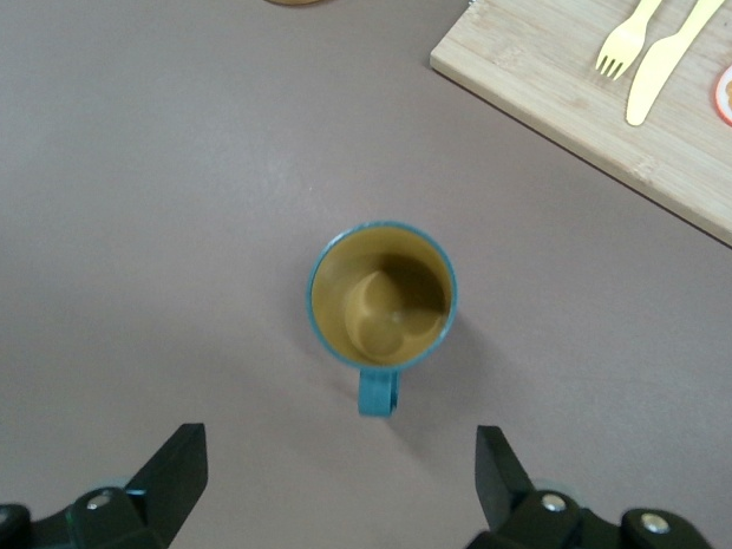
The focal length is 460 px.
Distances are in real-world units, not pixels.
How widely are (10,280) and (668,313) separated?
524 millimetres

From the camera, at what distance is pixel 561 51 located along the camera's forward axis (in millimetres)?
356

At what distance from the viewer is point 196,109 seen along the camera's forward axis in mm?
406

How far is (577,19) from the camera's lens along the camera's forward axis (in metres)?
0.36

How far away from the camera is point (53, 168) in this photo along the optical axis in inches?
16.23

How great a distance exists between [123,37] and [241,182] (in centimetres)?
20.3

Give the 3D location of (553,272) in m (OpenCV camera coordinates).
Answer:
(0.137, -0.002, 0.333)

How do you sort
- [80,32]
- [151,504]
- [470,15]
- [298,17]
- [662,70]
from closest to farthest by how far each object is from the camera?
1. [151,504]
2. [662,70]
3. [470,15]
4. [298,17]
5. [80,32]

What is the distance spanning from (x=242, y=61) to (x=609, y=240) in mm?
343

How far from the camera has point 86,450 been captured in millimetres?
348

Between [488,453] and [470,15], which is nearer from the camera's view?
[488,453]

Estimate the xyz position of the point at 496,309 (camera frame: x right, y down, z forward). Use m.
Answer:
(0.095, 0.026, 0.332)

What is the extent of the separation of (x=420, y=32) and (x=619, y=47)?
15.8cm

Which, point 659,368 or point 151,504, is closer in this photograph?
point 151,504

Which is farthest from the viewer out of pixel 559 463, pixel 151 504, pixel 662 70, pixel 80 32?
pixel 80 32

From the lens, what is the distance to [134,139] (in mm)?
408

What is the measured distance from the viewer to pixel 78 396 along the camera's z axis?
0.36 meters

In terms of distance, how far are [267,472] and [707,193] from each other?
370 millimetres

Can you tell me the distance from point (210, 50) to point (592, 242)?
0.37 meters

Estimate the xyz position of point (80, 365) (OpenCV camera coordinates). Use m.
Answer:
(-0.228, 0.073, 0.365)

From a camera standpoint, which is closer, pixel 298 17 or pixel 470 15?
pixel 470 15

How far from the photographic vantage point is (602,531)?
0.10 metres

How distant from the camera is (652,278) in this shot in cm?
32.3
